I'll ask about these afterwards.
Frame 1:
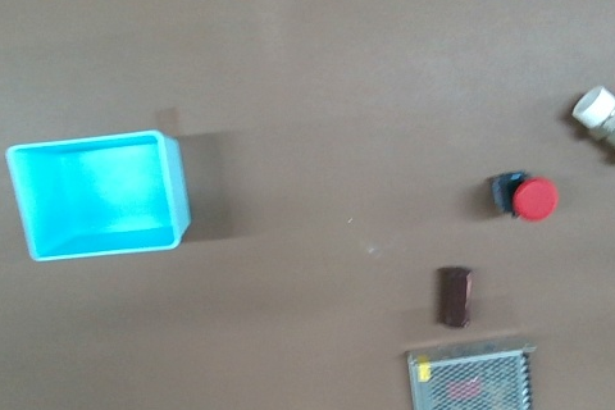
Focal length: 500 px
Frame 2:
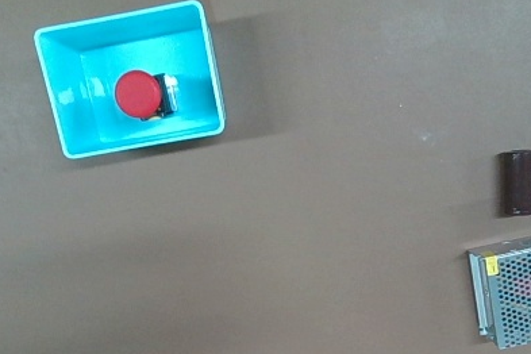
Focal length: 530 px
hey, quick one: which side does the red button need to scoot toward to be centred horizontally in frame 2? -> right
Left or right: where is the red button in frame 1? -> right
